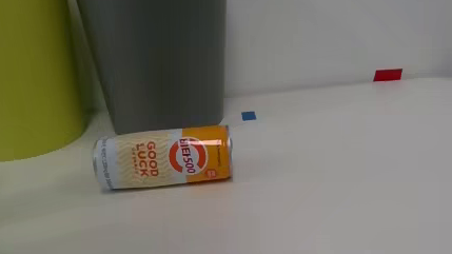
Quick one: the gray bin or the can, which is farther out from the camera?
The gray bin

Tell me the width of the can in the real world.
~5.5 cm

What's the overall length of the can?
~13.2 cm

